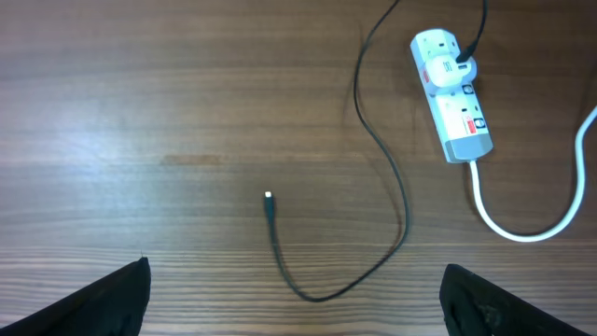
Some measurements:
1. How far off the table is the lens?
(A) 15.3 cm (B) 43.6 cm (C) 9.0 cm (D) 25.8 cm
(B)
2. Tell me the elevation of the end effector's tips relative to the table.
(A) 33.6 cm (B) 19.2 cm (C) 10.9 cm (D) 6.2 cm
(A)
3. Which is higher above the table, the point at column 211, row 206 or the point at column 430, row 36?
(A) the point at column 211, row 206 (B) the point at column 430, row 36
(B)
